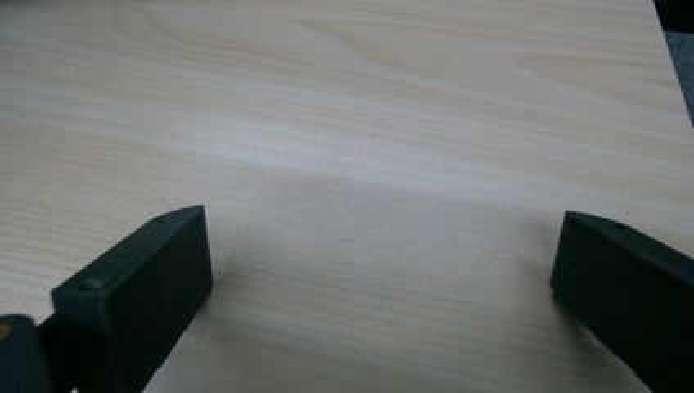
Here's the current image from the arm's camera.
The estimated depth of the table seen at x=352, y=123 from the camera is 8 cm.
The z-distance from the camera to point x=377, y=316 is 6 cm.
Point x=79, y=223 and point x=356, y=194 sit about 5 cm from each other.
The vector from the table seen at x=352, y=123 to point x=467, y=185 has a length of 3 cm.
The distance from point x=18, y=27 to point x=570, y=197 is 14 cm.
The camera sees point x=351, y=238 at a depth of 7 cm.
